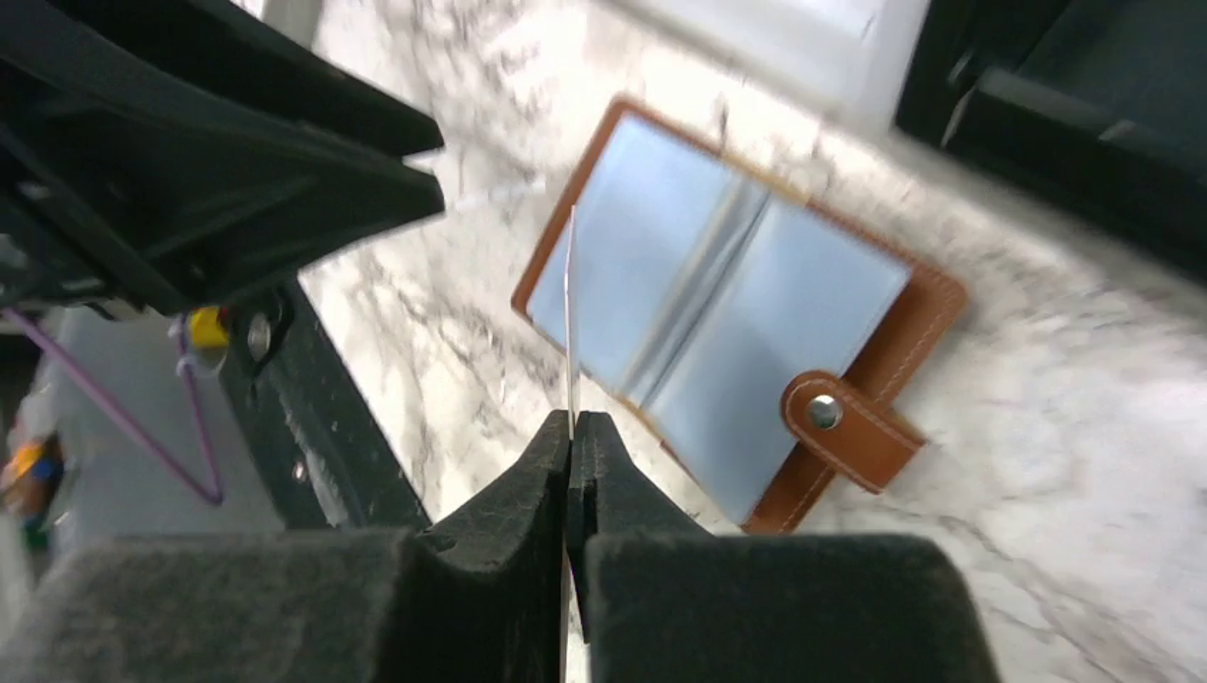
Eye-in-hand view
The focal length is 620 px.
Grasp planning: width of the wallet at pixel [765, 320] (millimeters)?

The true width of the wallet at pixel [765, 320] is 101 millimeters.

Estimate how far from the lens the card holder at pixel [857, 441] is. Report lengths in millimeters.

In this image, the depth of the card holder at pixel [857, 441] is roughly 170 millimeters.

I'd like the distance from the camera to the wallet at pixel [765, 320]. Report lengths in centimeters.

The wallet at pixel [765, 320] is at a depth of 20.1 centimeters.

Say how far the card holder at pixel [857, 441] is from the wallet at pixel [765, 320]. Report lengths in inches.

Straight-line distance, the card holder at pixel [857, 441] to the wallet at pixel [765, 320]: 2.0 inches.

